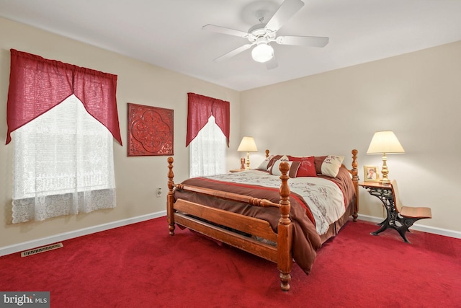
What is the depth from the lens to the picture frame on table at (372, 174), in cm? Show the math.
Edge pixels: (371, 165), (371, 182)
True size across the line of sight ~ 24.9 cm
Apparent size = 182 - 165 = 17 px
Focal length ~ 220 px
Depth = focal length * true size / apparent size = 220 * 24.9 / 17 = 322.2 cm
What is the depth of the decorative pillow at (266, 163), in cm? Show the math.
Edge pixels: (273, 155), (261, 170)
True size across the line of sight ~ 34.6 cm
Apparent size = sqrt((273 - 261)**2 + (170 - 155)**2) = 19 px
Depth = focal length * true size / apparent size = 220 * 34.6 / 19 = 400.6 cm
